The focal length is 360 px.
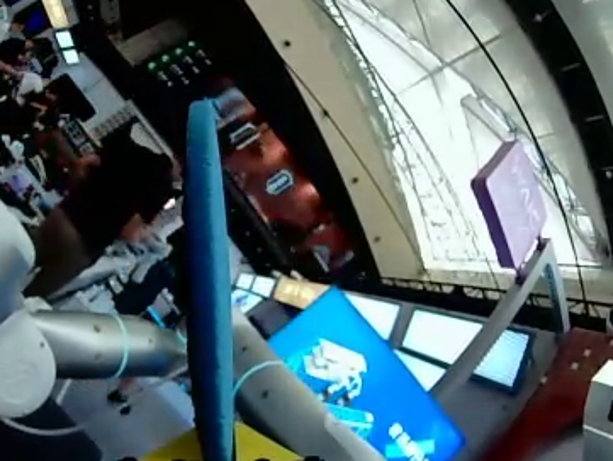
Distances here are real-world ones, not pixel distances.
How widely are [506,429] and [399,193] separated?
14.315 feet

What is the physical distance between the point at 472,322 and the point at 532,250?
1187mm

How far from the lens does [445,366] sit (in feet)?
9.743

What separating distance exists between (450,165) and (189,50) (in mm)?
4707

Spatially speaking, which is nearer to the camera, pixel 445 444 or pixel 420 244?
pixel 445 444

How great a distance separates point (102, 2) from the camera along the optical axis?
5.011 m

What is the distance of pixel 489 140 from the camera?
13.715 ft

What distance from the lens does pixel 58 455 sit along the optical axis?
567mm

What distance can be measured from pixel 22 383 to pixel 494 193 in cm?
221.6

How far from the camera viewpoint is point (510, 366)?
8.029 feet

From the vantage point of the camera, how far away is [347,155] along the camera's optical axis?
5807mm

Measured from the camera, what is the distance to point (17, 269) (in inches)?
8.29

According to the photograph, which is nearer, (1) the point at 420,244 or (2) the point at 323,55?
(2) the point at 323,55

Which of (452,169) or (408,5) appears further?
(452,169)

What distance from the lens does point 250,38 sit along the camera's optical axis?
5.312m

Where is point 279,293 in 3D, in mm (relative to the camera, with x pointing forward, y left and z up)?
(6181, 465, -1090)

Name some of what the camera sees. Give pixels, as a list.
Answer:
- insole (209, 381)

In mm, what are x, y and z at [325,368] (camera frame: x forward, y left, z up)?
(1537, -100, -610)
